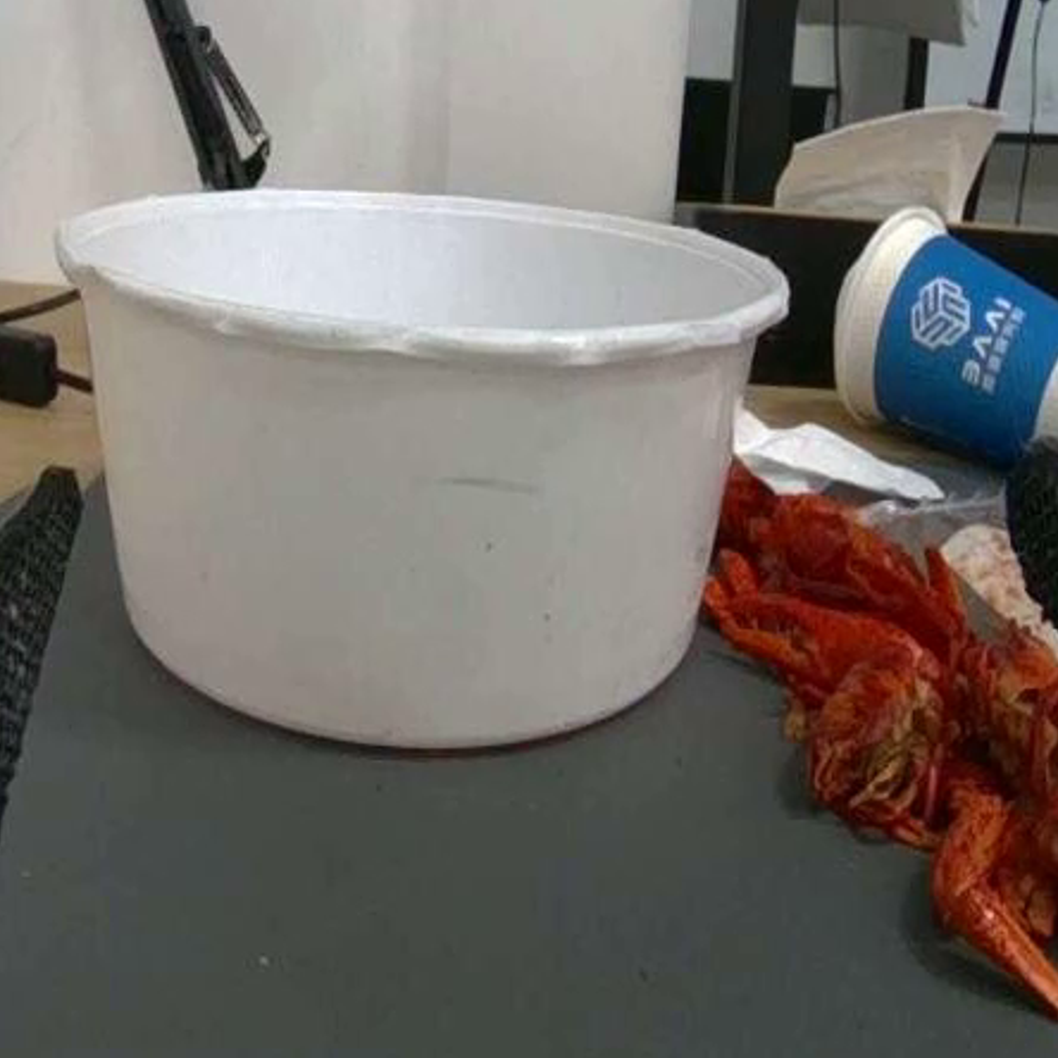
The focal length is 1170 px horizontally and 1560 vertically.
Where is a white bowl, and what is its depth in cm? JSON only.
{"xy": [415, 456], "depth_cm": 26.9}
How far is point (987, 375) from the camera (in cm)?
54.4
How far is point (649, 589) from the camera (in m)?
0.309
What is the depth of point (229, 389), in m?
0.277
